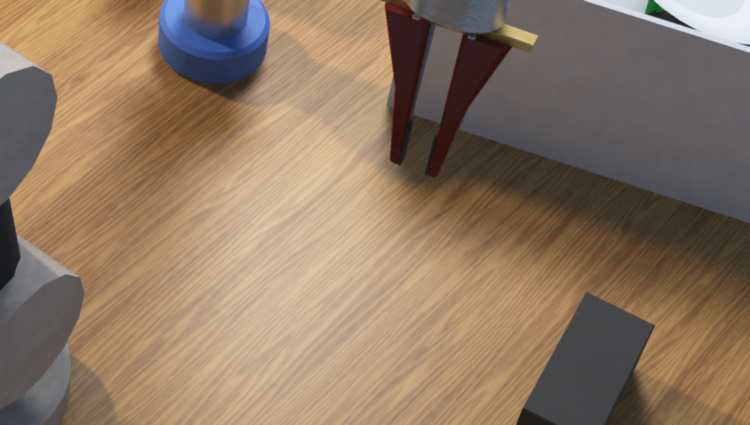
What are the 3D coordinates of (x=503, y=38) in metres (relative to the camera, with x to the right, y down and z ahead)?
(0.074, -0.100, 1.008)

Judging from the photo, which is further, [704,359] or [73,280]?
[704,359]

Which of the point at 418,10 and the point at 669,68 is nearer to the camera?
the point at 418,10

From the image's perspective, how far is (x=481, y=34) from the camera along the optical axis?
1.012 meters

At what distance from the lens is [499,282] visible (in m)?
1.301

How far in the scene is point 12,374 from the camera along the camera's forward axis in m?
1.082

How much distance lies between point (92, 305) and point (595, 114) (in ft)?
1.334

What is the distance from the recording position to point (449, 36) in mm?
1320

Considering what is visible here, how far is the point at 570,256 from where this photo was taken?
4.352 feet

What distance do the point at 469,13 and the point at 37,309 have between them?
0.318 meters

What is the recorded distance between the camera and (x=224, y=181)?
1324 millimetres

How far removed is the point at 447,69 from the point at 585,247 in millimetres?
173

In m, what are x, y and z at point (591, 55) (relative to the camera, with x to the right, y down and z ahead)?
(0.160, -0.116, 1.292)

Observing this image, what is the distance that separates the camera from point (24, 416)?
3.715 ft

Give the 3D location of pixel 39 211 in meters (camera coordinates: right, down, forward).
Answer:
(-0.246, -0.001, 1.281)

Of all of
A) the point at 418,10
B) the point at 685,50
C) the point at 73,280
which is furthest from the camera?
the point at 685,50

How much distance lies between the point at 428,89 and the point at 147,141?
222mm

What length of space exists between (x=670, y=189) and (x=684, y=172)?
24mm

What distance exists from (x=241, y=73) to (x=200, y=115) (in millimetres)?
49

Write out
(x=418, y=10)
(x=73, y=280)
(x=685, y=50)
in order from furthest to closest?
(x=685, y=50) → (x=73, y=280) → (x=418, y=10)

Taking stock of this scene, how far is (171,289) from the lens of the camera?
1255mm

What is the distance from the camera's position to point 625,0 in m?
1.509
